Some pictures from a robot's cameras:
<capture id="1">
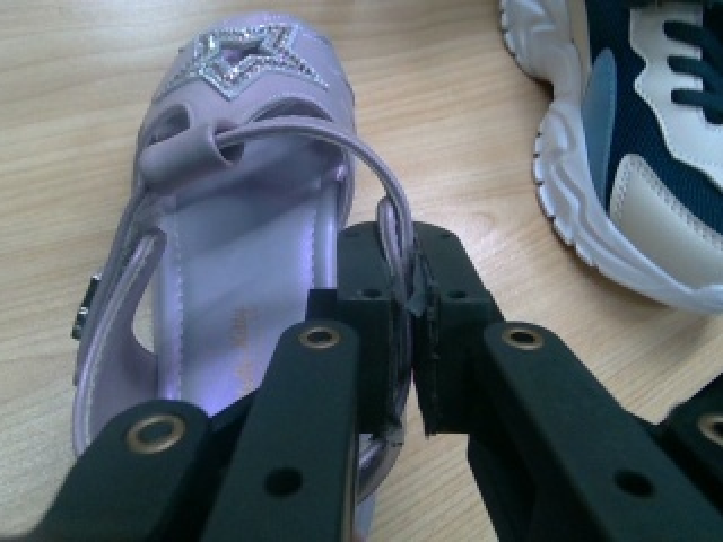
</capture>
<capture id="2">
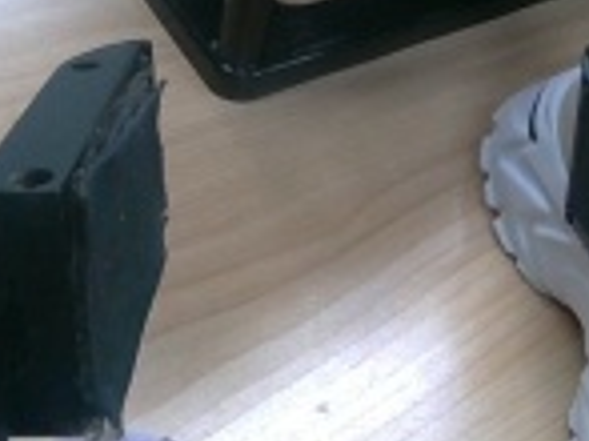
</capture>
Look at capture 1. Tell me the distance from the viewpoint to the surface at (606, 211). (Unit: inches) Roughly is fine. 8
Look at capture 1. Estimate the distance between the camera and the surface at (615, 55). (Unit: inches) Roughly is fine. 8
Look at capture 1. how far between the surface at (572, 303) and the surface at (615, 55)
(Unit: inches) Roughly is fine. 4
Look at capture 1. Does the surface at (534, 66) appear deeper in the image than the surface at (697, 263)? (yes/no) Yes
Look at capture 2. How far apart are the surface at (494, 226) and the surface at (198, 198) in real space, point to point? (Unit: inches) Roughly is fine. 4
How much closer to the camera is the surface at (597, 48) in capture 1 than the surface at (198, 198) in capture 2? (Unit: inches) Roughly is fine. 3
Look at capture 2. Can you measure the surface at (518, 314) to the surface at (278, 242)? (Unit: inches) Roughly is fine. 3
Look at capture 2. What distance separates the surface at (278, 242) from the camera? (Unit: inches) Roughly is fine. 11
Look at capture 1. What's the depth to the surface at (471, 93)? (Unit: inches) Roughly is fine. 10
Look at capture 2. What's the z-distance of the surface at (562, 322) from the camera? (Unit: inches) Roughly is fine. 11
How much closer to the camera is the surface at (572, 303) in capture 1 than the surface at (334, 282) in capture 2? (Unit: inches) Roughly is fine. 3
